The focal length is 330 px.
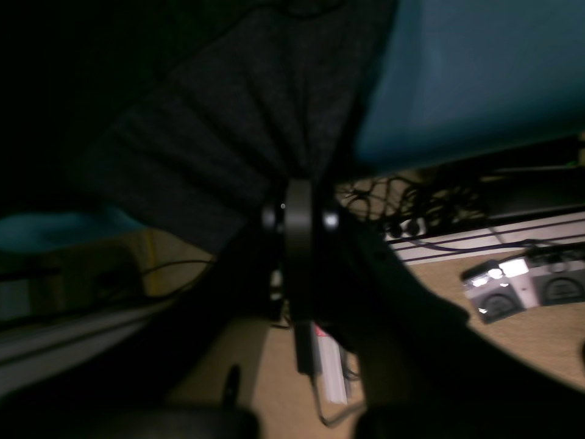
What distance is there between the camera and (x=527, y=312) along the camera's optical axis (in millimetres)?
705

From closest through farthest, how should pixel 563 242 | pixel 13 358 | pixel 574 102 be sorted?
pixel 574 102 → pixel 13 358 → pixel 563 242

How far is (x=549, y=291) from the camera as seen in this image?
649 mm

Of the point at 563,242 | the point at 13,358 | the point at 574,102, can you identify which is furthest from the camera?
the point at 563,242

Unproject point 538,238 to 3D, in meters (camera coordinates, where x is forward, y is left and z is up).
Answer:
(0.653, -0.501, -0.039)

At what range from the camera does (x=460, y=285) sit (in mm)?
739

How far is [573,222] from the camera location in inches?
24.60

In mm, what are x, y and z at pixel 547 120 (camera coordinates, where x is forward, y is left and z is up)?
(136, -109, 42)

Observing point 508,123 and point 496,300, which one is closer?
point 508,123

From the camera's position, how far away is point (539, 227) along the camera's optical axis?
0.65 m

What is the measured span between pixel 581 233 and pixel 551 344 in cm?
25.4

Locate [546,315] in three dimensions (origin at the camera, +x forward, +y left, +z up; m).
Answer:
(0.694, -0.553, -0.209)

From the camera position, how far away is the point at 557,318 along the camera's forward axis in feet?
2.25

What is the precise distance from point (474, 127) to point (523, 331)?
2.523ft

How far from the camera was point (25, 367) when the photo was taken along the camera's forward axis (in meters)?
0.29

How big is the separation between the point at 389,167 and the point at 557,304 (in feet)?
2.33

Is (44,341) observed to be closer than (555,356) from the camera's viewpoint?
Yes

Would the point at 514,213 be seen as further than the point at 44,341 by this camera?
Yes

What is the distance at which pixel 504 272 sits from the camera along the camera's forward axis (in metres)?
0.69

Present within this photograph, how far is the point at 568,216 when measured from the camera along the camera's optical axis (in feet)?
2.06

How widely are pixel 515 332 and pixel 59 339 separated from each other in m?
0.83

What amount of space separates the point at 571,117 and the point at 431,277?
27.70 inches

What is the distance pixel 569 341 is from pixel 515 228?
26.9cm
